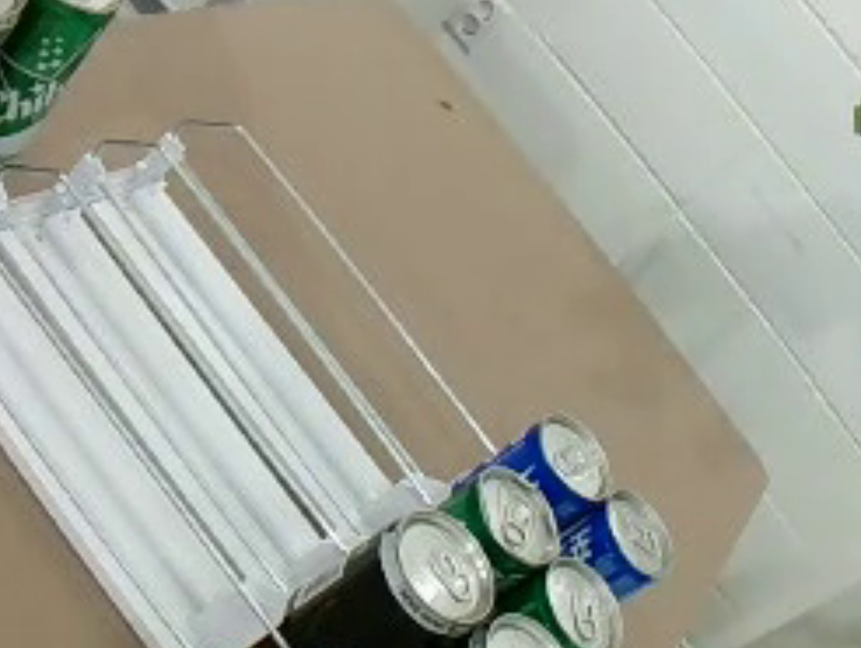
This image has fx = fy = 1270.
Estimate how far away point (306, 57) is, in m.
0.983
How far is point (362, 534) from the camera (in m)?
0.712
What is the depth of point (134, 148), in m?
0.780
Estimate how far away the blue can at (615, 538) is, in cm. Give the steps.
Real span: about 4.9 cm
Edge pixels: (588, 512), (655, 578)
Span in pixels = sqrt((655 - 588)^2 + (578 - 512)^2) = 94 px
Depth = focal length * real span / span in pixels = 1270 * 4.9 / 94 = 66.2 cm
